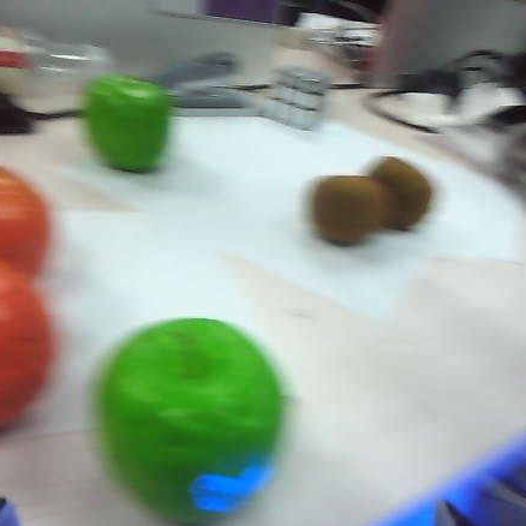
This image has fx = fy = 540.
Q1. For a narrow frame that holds only half the photo, left or right, which half should go in so the green apple seen at [126, 111] is excluded?
Options: left | right
A1. right

Q2. Moving the green apple seen at [126, 111] away from the photo's centre by pulling: which side is the puller on, left or right?
Options: right | left
A2. left

